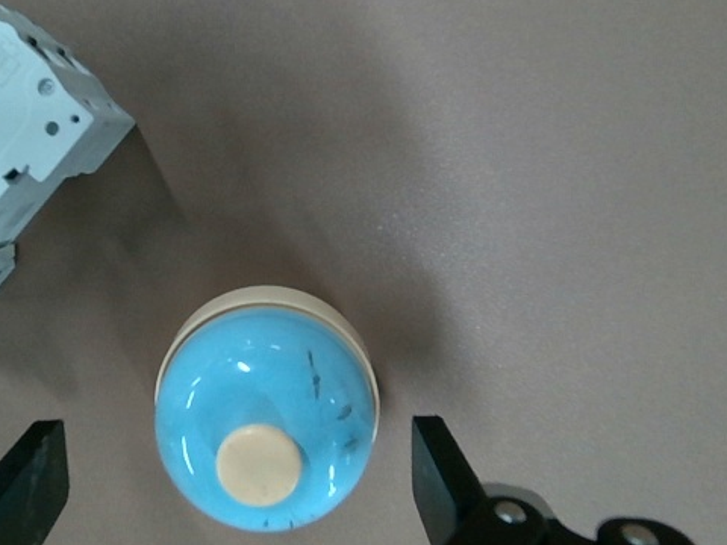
A gripper closing on the blue bell needs an opening of about 5.7 cm.
The distance from the camera to the blue bell is 13.4 cm.
